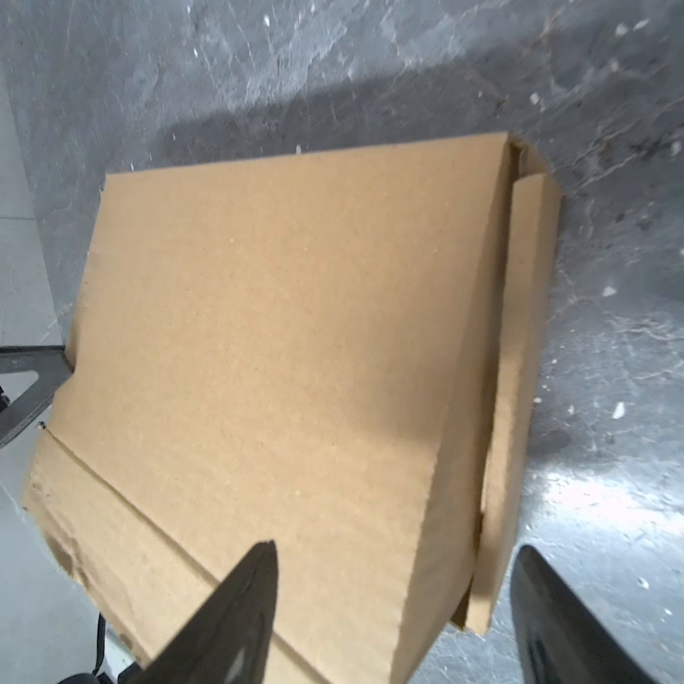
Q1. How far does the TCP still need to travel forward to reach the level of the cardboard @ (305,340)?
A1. 0.068 m

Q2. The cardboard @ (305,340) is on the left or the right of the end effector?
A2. left

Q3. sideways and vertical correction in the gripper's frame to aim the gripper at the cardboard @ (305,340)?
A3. left: 0.031 m, up: 0.023 m

